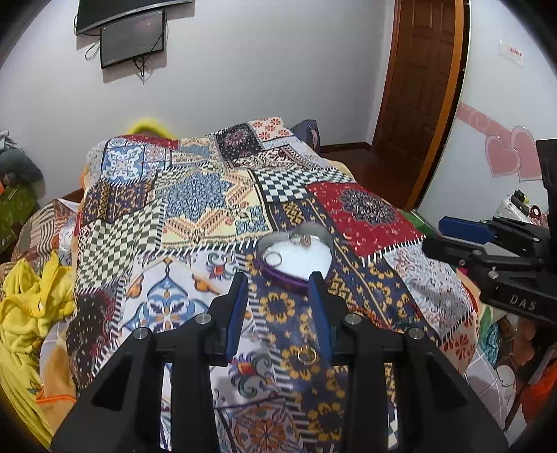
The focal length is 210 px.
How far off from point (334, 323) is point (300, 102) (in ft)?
5.613

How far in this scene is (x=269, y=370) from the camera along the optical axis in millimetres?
160

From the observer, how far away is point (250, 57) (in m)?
1.069

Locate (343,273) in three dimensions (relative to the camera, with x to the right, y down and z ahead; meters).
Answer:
(0.083, 0.062, 0.264)

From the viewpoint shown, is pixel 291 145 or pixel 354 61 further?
pixel 354 61

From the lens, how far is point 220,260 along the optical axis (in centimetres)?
27.5

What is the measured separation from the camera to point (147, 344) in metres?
0.059

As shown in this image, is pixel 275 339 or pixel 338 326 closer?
pixel 338 326

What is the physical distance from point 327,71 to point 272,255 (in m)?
1.710

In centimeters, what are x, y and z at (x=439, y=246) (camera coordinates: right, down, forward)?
(11.6, 1.6, 12.3)

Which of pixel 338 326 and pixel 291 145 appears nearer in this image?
pixel 338 326

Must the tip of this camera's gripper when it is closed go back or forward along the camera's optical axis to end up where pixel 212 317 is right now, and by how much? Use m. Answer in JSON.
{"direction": "back", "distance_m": 0.052}

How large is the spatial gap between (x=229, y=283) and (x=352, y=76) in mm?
1958

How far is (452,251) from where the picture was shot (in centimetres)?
11.2

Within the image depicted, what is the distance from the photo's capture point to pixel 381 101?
5.517ft

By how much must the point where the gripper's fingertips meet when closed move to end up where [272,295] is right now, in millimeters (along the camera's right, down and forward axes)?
(-8, 49, 114)

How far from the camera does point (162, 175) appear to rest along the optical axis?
1.634ft

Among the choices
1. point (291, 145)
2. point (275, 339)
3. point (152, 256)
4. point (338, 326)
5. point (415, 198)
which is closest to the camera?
point (338, 326)

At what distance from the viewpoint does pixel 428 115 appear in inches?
49.92

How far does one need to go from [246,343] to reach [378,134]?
2.237 metres

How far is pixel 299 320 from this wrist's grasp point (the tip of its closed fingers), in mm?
115

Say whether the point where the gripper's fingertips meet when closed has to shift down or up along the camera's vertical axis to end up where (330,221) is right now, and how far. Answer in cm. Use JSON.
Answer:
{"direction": "up", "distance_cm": 3.9}

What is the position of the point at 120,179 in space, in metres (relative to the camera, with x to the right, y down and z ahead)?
(-0.423, -0.120, 0.447)

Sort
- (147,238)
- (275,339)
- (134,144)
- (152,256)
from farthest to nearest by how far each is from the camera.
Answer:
(134,144) > (147,238) > (152,256) > (275,339)

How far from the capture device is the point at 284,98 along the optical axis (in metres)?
1.387

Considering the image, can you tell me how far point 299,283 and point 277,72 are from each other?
4.920 ft

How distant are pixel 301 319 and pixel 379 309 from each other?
9.5 centimetres
